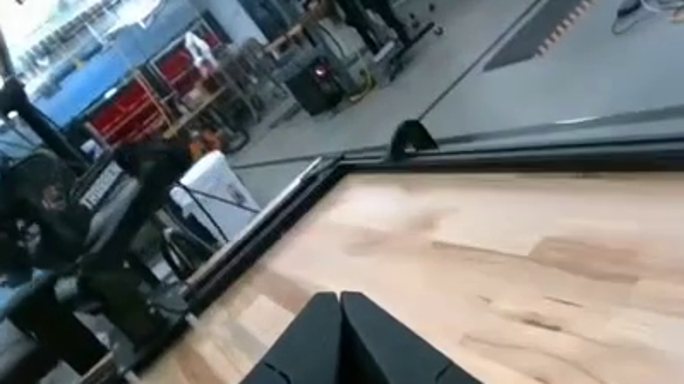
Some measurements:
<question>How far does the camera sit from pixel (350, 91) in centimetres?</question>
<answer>About 436.7 centimetres from the camera.</answer>
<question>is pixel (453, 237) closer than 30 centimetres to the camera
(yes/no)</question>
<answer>no</answer>
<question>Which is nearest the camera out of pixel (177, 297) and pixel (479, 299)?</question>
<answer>Pixel (479, 299).</answer>
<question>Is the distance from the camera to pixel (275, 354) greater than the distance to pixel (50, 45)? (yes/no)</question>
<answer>no</answer>
